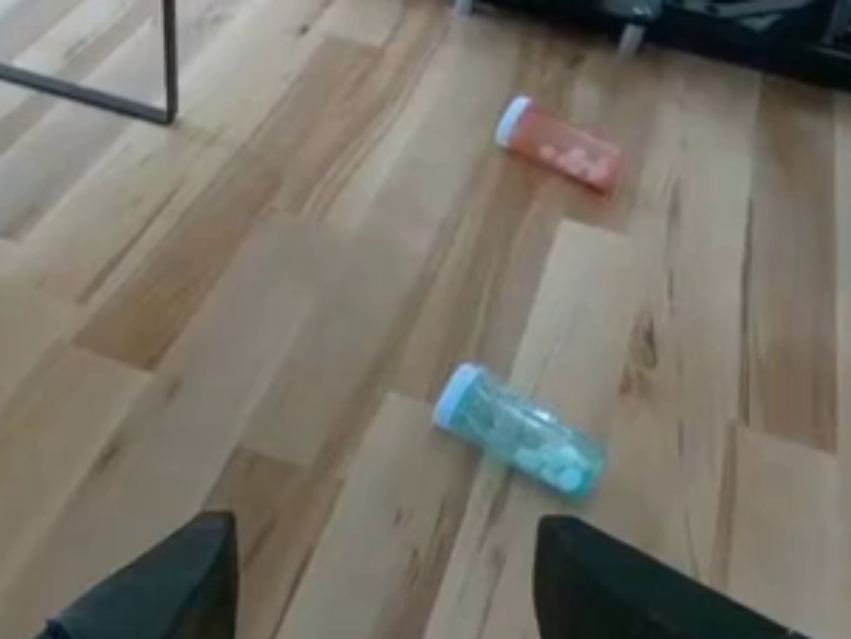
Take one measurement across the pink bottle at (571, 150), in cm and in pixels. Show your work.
Physical span ≈ 6.5 cm
Opposite edges: (501, 115), (615, 172)
Span in the image = √((615 − 501)² + (172 − 115)²) = 127 px
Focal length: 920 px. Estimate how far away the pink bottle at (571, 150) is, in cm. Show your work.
Distance from the camera = focal length × physical span / span in the image = 920 × 6.5 / 127 = 47.1 cm
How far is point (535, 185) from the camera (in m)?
0.46
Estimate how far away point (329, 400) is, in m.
0.36
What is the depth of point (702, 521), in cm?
33.7
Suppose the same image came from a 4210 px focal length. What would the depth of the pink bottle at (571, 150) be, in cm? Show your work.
Distance from the camera = focal length × physical span / span in the image = 4210 × 6.5 / 127 = 215.5 cm
